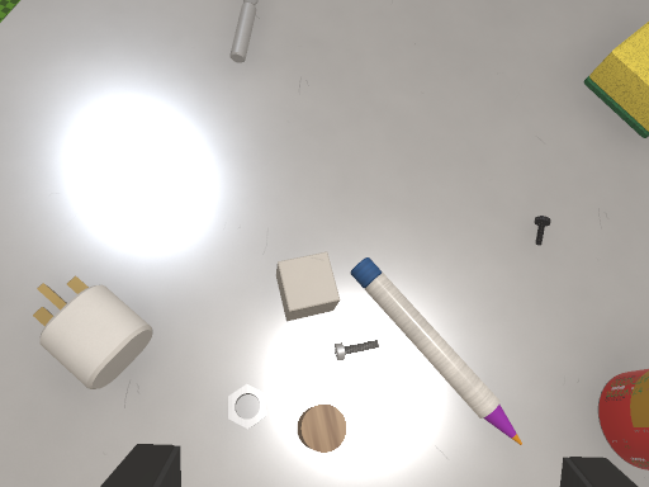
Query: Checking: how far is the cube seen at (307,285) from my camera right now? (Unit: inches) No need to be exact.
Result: 10 in
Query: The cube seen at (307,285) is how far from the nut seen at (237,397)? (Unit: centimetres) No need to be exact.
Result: 7 cm
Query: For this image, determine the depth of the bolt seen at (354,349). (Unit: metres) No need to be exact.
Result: 0.28 m
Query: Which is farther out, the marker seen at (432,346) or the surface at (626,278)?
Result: the surface at (626,278)
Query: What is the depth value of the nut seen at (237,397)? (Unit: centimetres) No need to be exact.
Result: 26 cm
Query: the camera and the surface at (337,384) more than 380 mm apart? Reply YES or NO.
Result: NO
